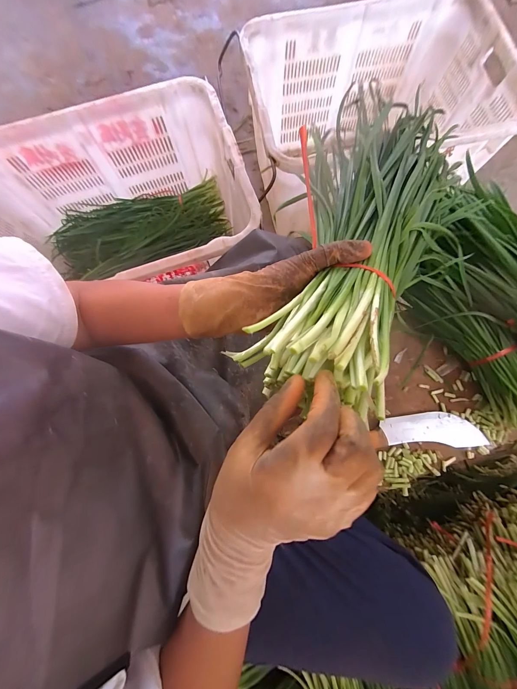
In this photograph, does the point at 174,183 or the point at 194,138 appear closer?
the point at 194,138

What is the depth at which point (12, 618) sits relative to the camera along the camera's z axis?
0.440ft

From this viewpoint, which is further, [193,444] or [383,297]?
[193,444]

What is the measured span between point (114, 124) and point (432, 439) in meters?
1.014

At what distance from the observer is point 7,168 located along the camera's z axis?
68.3 centimetres

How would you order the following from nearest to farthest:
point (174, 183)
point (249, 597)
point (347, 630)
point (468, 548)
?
1. point (249, 597)
2. point (347, 630)
3. point (468, 548)
4. point (174, 183)

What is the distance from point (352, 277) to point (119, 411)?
25.0cm

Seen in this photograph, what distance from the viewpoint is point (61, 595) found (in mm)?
152

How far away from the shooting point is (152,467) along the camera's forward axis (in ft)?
0.914

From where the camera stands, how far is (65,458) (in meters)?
0.186

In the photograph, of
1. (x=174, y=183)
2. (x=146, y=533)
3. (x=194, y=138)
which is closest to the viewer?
(x=146, y=533)

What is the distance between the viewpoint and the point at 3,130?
0.625 m

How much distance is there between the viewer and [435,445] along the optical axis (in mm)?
481

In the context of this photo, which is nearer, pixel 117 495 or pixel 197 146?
pixel 117 495

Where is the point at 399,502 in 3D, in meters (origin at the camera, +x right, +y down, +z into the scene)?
(0.404, 0.450, 0.740)

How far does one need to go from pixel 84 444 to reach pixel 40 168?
87.3 cm

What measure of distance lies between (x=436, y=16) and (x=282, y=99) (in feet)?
1.494

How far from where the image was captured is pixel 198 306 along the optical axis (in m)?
0.261

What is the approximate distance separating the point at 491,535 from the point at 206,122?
1.143 m

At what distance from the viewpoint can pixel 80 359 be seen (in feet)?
0.819

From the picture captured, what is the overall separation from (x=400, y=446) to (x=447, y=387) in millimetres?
149

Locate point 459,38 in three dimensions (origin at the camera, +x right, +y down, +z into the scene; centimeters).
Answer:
(58.8, -88.9, 77.1)

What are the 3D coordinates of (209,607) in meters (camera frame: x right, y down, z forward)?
(-0.036, 0.192, 0.191)
